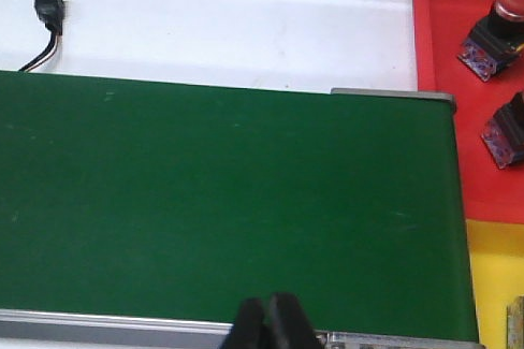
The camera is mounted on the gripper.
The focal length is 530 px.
Q: Looking down the gripper's axis, how far ahead of the tips is the yellow tray at pixel column 484, row 302?
A: 20.0 cm.
Q: In which direction and by how much should the end effector translate sideways to align with the yellow tray at pixel column 484, row 302?
A: 13.6 cm to the right.
Q: From the wrist camera view, how far is the red tray at pixel column 471, row 185 from the fingertips?
A: 30.4 cm.
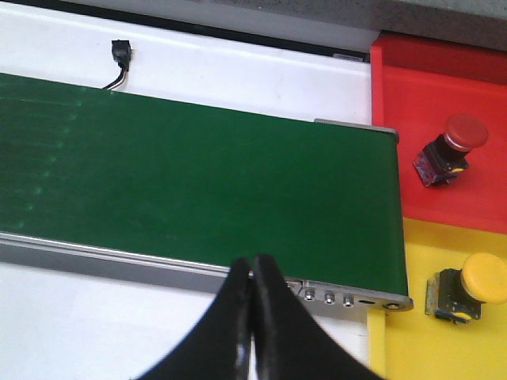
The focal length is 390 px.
Q: Looking down the gripper's axis, how far ahead of the tips is the yellow tray at pixel column 428, row 348?
A: 16.0 cm.
Q: In which direction and by how much should the end effector translate sideways to align with the yellow button at pixel column 471, row 287?
A: 15.4 cm to the right.
Q: From the wrist camera view, how far is the red button at pixel column 451, row 146 from the fingertips?
A: 31.2 cm.
